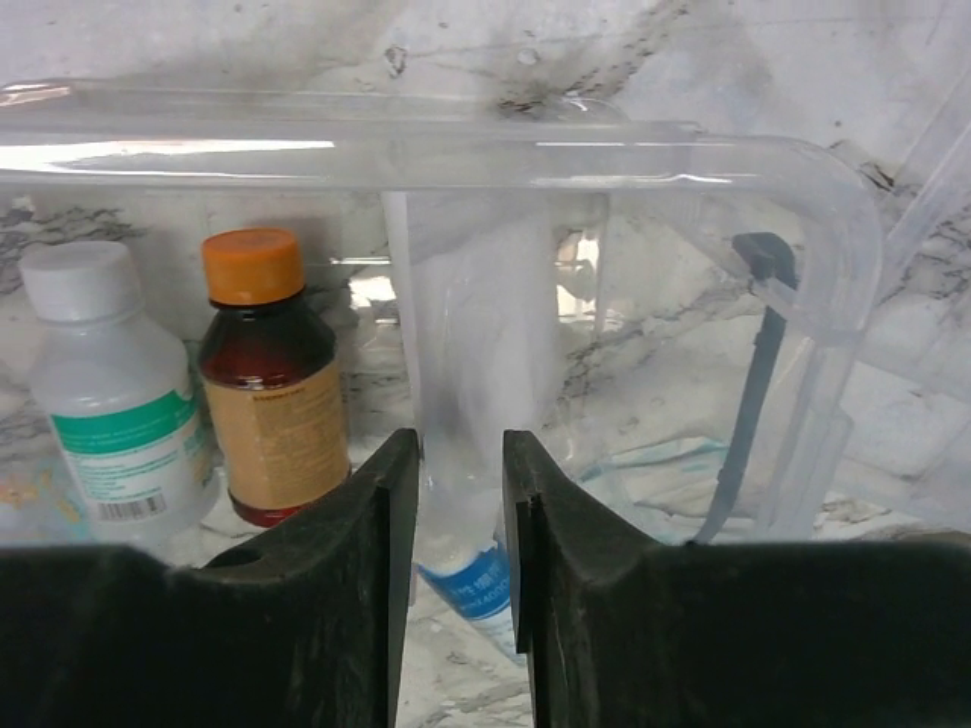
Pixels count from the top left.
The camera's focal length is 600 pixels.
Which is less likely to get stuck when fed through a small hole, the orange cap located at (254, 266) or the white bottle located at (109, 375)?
the orange cap
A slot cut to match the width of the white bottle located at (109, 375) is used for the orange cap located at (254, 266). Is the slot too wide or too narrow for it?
too wide
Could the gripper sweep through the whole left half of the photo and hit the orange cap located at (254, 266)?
yes
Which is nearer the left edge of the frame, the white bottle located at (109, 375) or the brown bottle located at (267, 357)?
the white bottle
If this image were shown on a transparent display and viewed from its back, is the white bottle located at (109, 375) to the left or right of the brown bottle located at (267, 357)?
right
